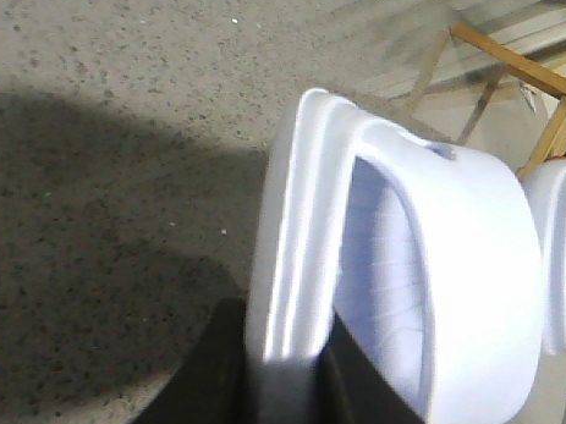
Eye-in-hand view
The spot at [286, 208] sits 4.1 inches from the camera.
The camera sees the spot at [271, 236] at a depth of 4.0 inches.
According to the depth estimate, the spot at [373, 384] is 3.4 inches from the camera.
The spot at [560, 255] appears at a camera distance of 13.3 inches.
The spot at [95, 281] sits 8.7 inches from the camera.
